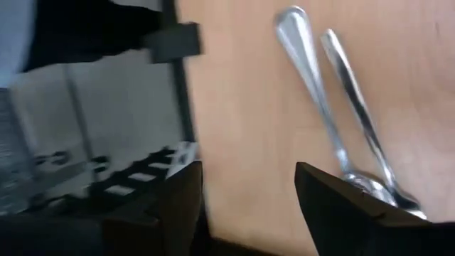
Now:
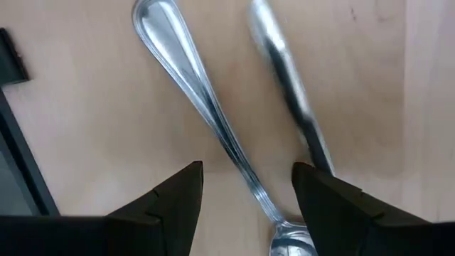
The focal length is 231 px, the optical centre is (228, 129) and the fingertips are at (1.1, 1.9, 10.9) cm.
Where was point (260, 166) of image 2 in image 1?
[342, 129]
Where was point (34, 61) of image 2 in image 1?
[208, 43]
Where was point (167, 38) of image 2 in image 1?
[294, 37]
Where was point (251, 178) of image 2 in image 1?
[333, 136]
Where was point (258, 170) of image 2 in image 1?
[340, 131]
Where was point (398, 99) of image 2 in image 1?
out of view
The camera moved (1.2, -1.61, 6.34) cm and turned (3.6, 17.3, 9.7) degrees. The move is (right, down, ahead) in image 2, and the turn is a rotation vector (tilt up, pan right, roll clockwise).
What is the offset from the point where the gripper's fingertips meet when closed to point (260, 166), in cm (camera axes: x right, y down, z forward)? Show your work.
Match in image 1: (342, 129)
Lens distortion: small
With the camera's turn undone = (342, 129) rotated by (-3.6, -17.3, -9.7) degrees = (264, 131)
Shift in y = 131 - 166 = -35 px
Pixels from centre = 131 - 129 = 2 px
Depth = (focal length * move down - pixels from centre * move ahead) / shift = (231 * (-1.61) - 2 * 6.34) / (-35) = (-371.91 - 12.68) / (-35) = -384.59 / (-35) = 11.0 cm
Right of the camera = (x - centre x) * depth / focal length = (260 - 228) * 11.0 / 231 = 1.5 cm
Down from the camera = (y - centre y) * depth / focal length = (166 - 129) * 11.0 / 231 = 1.8 cm
From the fingertips = (right, down, depth) - fingertips = (1.5, 1.8, 11.0) - (1.1, 1.9, 10.9) = (0.4, -0.1, 0.1) cm
If I closed now, would that point be between the fingertips? yes
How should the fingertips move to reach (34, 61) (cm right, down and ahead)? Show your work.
Match in image 1: (208, 43)
Lens distortion: small
With the camera's turn undone = (208, 43) rotated by (-3.6, -17.3, -9.7) degrees = (121, 64)
Shift in x = 121 - 34 = 87 px
Pixels from centre = 121 - 228 = -107 px
Depth = (focal length * move right - pixels from centre * move ahead) / shift = (231 * 1.2 - (-107) * 6.34) / 87 = (277.2 - (-678.38)) / 87 = 955.58 / 87 = 11.0 cm
Right of the camera ≈ -9.4 cm
Down from the camera ≈ -3.3 cm
From the fingertips = (right, down, depth) - fingertips = (-9.4, -3.3, 11.0) - (1.1, 1.9, 10.9) = (-10.5, -5.2, 0.1) cm
If I closed now, would that point be between the fingertips? no
